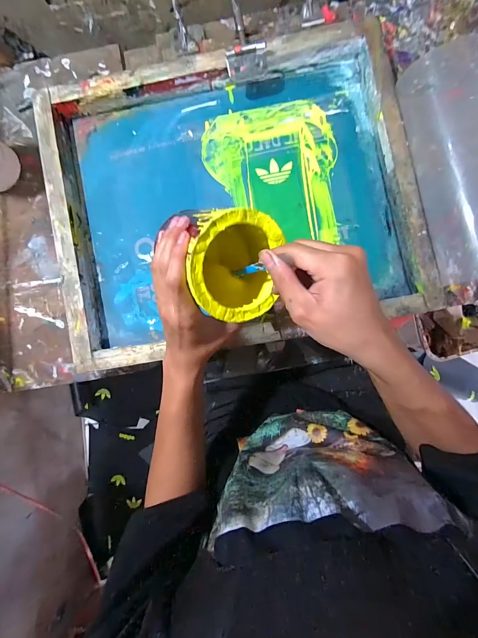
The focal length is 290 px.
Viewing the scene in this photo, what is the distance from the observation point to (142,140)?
1.623 ft

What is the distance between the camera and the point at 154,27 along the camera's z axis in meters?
0.53

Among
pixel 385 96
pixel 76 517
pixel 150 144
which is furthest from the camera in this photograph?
pixel 76 517

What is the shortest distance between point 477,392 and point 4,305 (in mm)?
1417

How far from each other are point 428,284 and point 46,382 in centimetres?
62.4

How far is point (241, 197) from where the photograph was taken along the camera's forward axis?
47.3 centimetres

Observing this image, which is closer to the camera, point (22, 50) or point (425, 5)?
point (425, 5)

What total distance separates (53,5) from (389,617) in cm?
86.0

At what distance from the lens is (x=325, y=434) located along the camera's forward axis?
376mm

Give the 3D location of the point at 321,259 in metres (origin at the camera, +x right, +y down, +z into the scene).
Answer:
(0.065, -0.047, 0.225)

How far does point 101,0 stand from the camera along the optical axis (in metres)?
0.48

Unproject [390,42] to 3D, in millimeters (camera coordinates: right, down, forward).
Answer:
(253, -458, 466)

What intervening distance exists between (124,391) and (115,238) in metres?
0.87

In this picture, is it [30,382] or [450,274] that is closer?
[450,274]

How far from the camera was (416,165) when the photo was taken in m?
0.46

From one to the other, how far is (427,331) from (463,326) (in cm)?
11.3

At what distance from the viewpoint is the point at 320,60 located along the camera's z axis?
461 mm

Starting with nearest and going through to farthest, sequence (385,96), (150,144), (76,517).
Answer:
1. (385,96)
2. (150,144)
3. (76,517)

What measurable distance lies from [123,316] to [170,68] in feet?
1.30

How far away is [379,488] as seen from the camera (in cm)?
24.0

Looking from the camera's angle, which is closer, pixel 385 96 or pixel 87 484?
pixel 385 96

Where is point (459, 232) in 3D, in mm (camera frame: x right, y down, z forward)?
(337, -132, 429)

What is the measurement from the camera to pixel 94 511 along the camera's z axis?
1.14 metres
